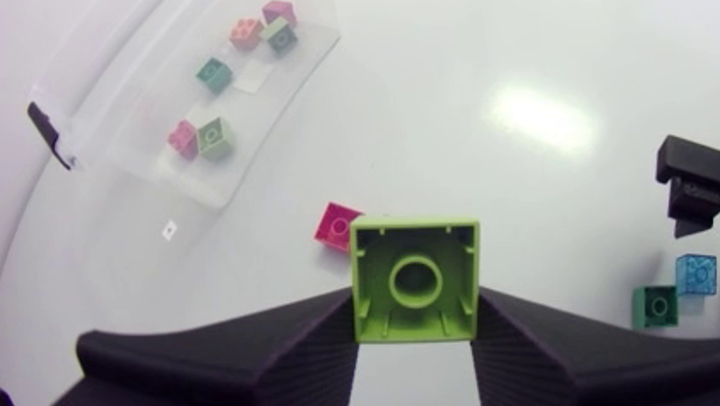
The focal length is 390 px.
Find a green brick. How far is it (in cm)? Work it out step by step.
Location: (414, 254)
Opposite edges: (414, 220), (414, 340)
Size in the image = 340 - 220 = 120 px
Real size ≈ 3.2 cm
Distance = focal length × real size / size in the image = 390 × 3.2 / 120 = 10.4 cm
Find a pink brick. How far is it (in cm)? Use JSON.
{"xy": [182, 137], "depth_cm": 24.9}
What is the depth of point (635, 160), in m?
0.297
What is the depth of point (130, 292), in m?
0.320
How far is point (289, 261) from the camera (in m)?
0.309
